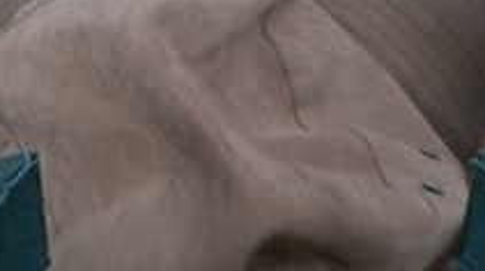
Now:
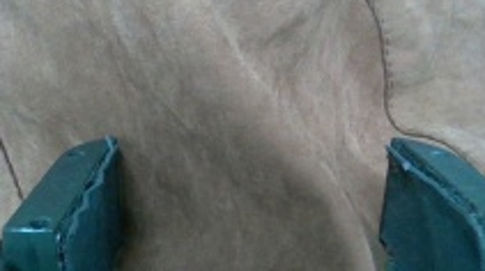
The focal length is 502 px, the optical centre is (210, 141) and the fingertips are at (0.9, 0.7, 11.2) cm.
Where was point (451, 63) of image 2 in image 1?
[337, 87]
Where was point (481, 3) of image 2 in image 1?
[353, 48]
